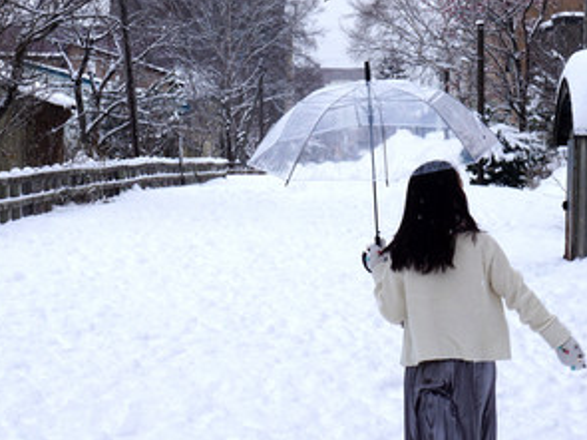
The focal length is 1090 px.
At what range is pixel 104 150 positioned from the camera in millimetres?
35880

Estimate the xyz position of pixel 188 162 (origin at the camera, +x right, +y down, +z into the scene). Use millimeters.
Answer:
(-3320, -1815, 34541)

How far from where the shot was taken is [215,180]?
119 feet

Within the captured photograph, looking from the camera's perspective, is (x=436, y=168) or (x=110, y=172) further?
(x=110, y=172)

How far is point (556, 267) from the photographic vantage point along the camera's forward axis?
11700 millimetres

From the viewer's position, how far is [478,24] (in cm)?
3401

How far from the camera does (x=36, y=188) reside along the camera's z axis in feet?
63.8

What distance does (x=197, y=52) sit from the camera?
5758 centimetres

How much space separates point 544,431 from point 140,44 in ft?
132

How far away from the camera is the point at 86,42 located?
101 ft

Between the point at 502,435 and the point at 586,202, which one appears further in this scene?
the point at 586,202

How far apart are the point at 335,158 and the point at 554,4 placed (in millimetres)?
33868

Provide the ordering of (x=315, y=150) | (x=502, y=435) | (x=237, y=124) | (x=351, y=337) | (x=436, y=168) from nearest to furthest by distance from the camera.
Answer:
1. (x=436, y=168)
2. (x=502, y=435)
3. (x=315, y=150)
4. (x=351, y=337)
5. (x=237, y=124)

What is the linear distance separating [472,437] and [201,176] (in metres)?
31.3

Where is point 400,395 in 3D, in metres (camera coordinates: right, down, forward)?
(0.76, 1.24, 7.69)

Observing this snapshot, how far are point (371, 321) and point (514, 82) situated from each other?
3038 cm

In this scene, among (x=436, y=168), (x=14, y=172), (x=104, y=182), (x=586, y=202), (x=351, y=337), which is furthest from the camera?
(x=104, y=182)

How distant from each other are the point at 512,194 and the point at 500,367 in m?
16.0

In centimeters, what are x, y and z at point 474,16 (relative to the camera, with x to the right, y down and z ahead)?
(678, -760, 4088)

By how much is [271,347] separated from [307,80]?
6330cm

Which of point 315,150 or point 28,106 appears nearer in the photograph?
point 315,150

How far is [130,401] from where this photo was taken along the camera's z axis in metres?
7.50

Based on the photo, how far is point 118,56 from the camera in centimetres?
3851
